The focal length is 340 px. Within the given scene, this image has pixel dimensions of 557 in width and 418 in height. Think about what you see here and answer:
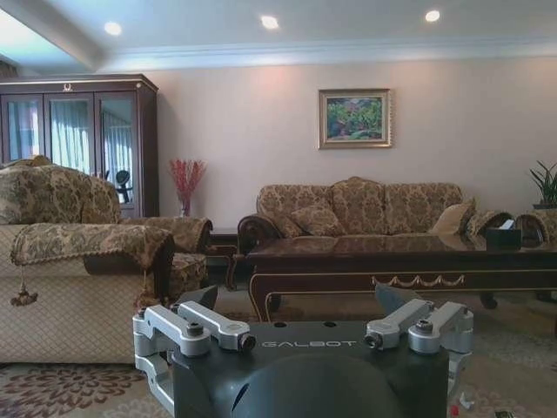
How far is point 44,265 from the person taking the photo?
141.7cm

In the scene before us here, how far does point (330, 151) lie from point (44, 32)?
9.691 ft

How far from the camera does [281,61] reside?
381.0cm

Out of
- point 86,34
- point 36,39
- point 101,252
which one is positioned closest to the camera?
point 101,252

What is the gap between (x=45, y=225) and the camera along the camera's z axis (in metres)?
1.502

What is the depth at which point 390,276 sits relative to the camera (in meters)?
1.716

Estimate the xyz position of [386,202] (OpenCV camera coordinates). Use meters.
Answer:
(1.089, -0.118, 3.511)

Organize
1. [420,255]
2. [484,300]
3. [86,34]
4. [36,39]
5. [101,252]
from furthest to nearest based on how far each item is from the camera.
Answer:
[86,34]
[36,39]
[484,300]
[420,255]
[101,252]

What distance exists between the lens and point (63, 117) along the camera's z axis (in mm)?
3511

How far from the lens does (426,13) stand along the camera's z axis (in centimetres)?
323.6

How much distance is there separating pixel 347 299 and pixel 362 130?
194.7 centimetres

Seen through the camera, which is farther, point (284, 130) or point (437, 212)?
point (284, 130)

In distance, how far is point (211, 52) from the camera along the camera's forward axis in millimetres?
3813

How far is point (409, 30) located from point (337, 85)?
89.9cm

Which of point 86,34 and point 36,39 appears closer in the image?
point 36,39

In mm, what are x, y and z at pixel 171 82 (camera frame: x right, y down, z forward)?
(-1227, -1489, 3857)

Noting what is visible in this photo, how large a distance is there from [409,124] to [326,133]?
0.917m

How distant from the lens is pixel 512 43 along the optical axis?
145.86 inches

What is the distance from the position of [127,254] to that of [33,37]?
2957 millimetres

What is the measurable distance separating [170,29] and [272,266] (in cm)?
291.7

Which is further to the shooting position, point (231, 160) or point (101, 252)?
point (231, 160)

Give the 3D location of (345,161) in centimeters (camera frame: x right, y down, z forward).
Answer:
(72.6, -58.2, 380.6)

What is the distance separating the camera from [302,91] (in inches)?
149.94
